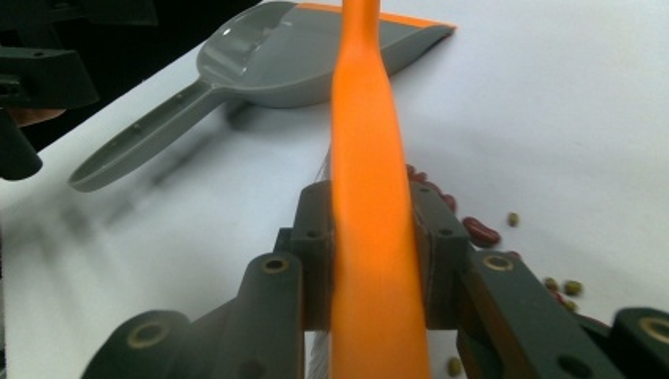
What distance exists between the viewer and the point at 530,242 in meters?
0.13

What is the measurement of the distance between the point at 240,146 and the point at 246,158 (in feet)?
0.05

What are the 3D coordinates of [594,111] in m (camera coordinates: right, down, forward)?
(0.125, -0.037, 0.163)

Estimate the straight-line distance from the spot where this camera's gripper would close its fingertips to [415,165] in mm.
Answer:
75

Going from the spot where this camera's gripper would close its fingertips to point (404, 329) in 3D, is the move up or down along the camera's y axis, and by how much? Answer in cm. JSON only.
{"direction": "down", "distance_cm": 2.2}

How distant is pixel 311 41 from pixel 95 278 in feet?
0.77

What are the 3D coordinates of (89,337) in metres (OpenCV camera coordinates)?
(-0.126, 0.077, 0.175)

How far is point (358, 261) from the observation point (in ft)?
0.25

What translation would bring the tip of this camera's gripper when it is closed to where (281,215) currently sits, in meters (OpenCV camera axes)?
(-0.037, 0.008, 0.072)

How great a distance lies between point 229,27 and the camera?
0.30m

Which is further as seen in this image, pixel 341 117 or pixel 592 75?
pixel 592 75

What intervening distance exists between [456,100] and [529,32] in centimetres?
7.3

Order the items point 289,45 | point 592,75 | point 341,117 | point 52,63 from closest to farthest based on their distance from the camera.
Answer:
point 341,117 < point 52,63 < point 592,75 < point 289,45

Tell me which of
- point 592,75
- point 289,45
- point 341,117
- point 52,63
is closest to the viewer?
point 341,117

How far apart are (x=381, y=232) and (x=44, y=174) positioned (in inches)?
13.86

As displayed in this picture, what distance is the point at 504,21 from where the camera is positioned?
23.0cm

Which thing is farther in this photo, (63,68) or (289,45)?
(289,45)

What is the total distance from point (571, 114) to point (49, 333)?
0.30 metres

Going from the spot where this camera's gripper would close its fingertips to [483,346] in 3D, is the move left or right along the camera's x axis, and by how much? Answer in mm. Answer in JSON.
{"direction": "right", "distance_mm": 19}

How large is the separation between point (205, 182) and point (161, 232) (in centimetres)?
4.1

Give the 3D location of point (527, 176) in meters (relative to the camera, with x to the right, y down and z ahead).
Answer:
(0.087, -0.006, 0.153)

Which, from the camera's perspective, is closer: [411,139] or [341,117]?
[341,117]

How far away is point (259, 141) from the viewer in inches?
9.14

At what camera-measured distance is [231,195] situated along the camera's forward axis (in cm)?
20.8

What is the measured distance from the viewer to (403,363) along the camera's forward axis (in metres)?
0.07

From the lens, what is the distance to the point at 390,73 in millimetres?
228

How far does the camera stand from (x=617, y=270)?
0.12 metres
